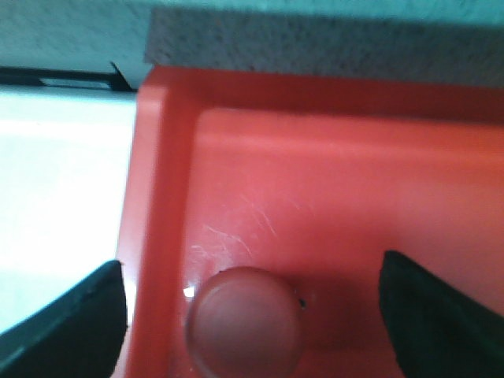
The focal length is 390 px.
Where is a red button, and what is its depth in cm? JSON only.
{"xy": [246, 323], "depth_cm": 12.0}
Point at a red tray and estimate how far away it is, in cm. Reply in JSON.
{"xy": [331, 197], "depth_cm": 20.7}
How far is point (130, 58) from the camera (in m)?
0.16
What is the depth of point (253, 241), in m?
0.20
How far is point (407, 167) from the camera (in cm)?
20.9
